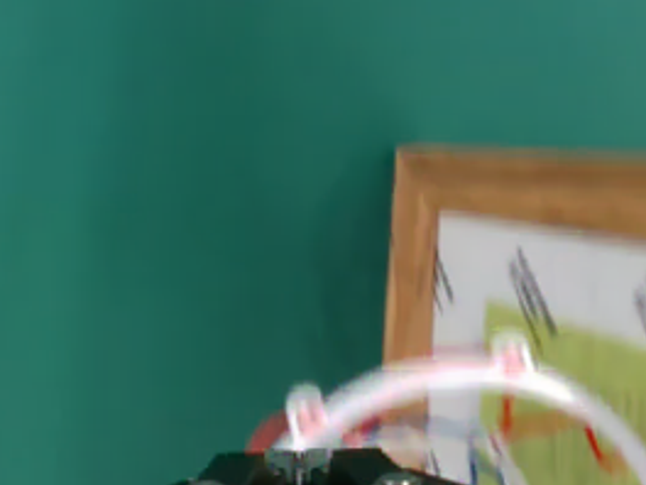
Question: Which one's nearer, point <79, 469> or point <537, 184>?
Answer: Point <537, 184>

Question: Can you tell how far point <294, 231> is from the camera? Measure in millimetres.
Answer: 556 millimeters

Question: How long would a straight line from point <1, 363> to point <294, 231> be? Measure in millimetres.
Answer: 162 millimeters

